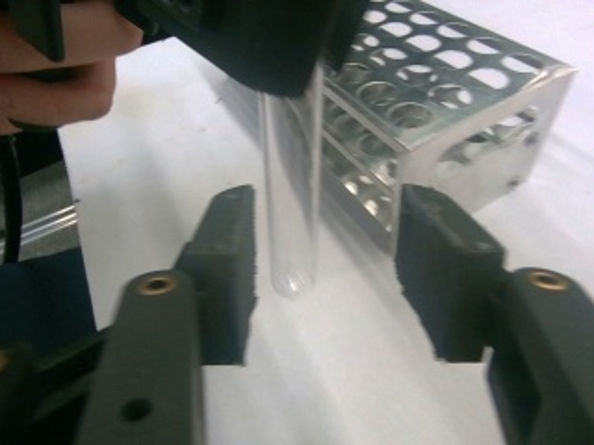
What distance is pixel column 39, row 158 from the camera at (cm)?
I'd estimate 124.6 centimeters.

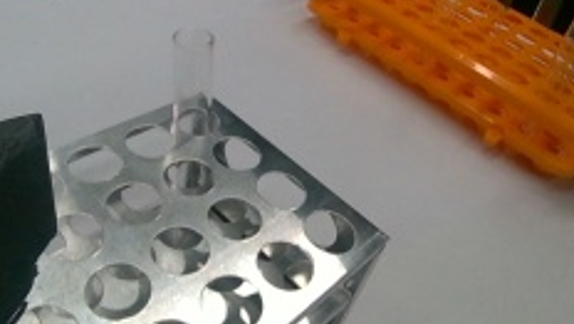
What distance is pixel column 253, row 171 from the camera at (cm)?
I'd estimate 20.2 centimeters.

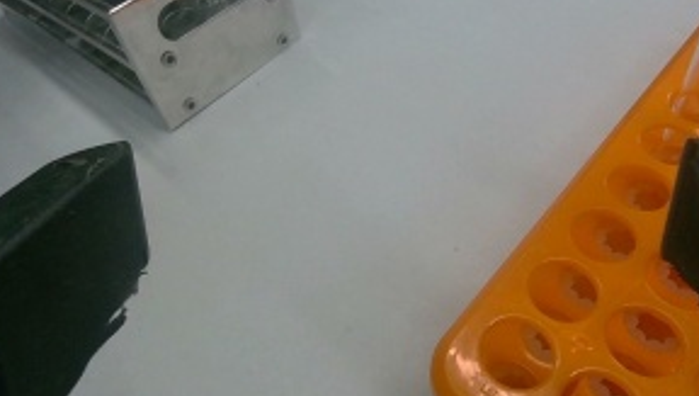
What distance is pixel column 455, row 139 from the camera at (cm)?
I'd estimate 25.1 centimeters.

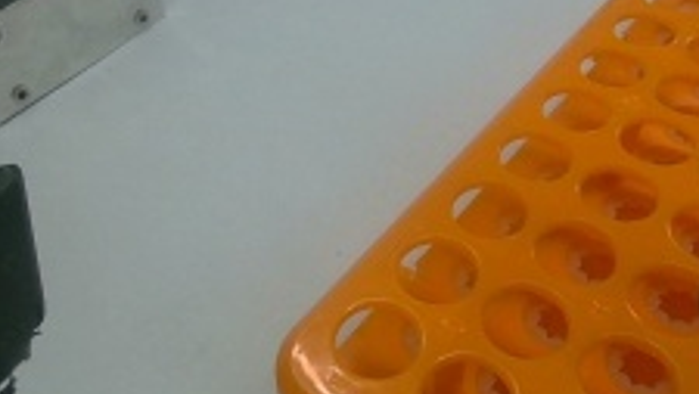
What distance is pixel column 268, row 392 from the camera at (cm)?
I'd estimate 19.1 centimeters.

